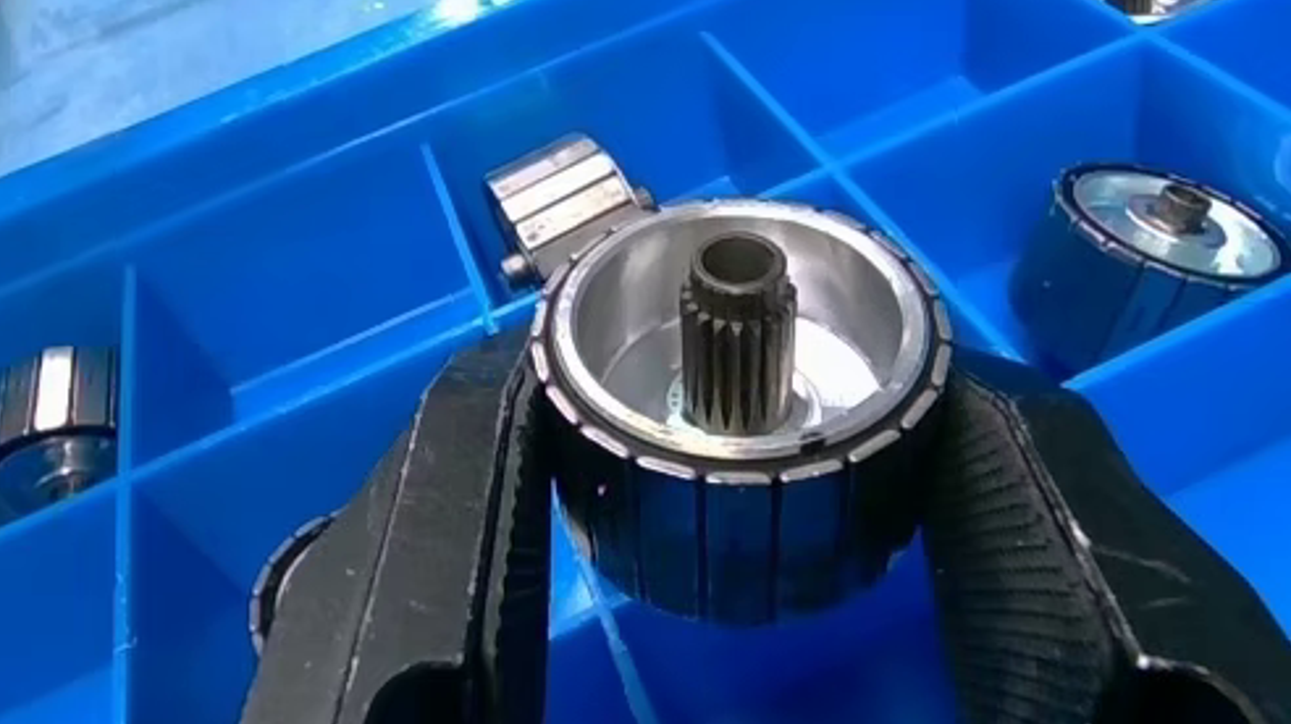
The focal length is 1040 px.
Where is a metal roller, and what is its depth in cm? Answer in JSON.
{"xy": [736, 379], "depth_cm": 8.1}
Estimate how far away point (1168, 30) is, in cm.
15.4
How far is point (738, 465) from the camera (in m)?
0.077
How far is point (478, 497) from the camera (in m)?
0.070
